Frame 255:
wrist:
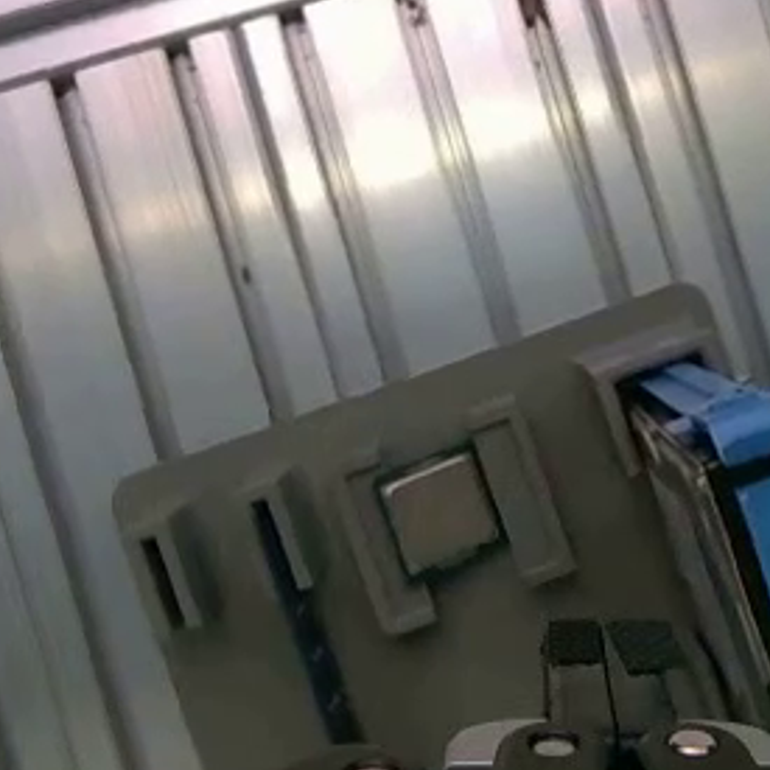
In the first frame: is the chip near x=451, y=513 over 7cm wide No.
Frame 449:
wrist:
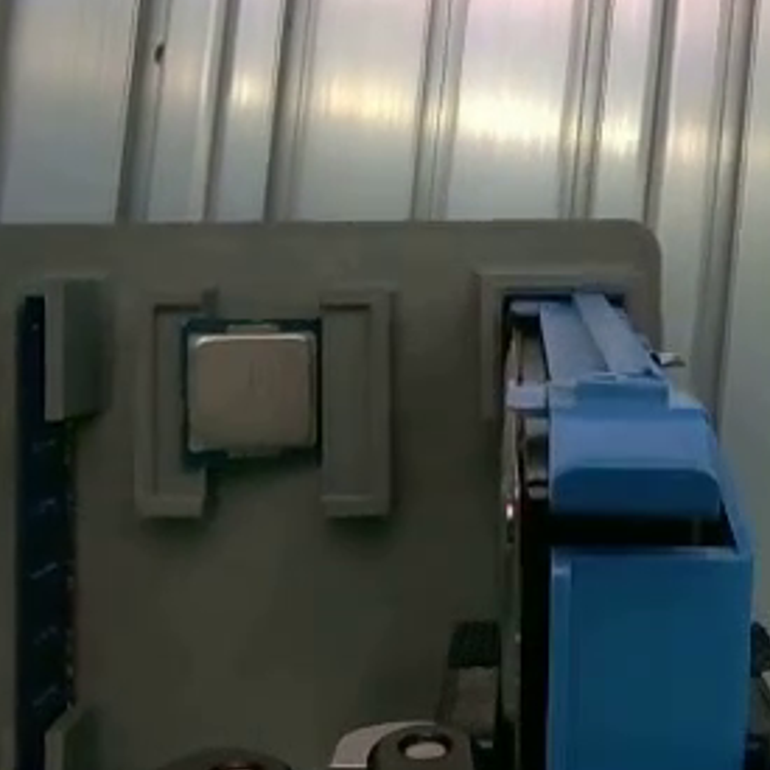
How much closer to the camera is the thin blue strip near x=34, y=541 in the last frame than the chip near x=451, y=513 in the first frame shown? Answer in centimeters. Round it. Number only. 9
